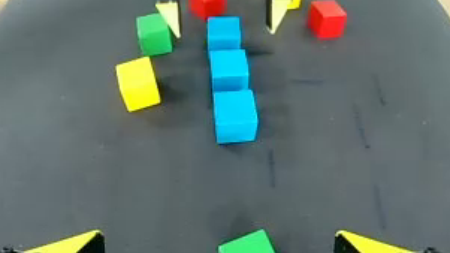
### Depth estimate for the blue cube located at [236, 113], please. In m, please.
0.232

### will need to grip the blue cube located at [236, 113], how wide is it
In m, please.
0.030

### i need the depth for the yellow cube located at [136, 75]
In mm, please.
249

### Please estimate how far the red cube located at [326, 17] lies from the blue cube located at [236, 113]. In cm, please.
15.5

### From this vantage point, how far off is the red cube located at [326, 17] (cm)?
30.1

